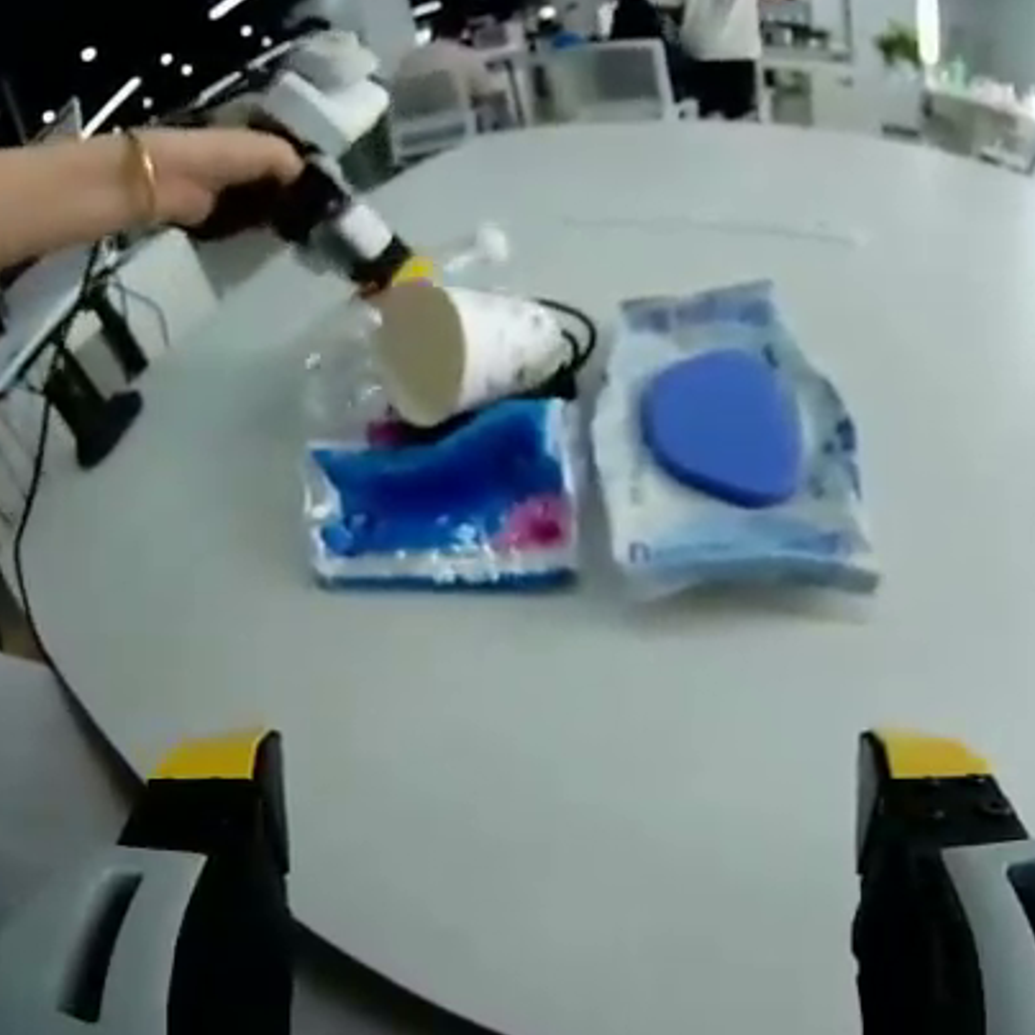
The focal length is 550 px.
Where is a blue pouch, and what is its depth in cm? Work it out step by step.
Position in the image: (447, 493)
Endpoints: (443, 436), (443, 587)
Span in pixels = 587 - 436 = 151 px
True span ~ 6.7 cm
Depth = focal length * true span / span in pixels = 550 * 6.7 / 151 = 24.4 cm
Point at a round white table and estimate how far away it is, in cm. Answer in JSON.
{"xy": [1018, 667], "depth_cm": 15.5}
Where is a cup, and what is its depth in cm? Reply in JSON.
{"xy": [467, 352], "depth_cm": 23.0}
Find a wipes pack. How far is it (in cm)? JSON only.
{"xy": [731, 449], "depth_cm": 24.1}
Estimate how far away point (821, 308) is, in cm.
33.0
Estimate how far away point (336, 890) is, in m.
0.147
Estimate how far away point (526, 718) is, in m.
0.187
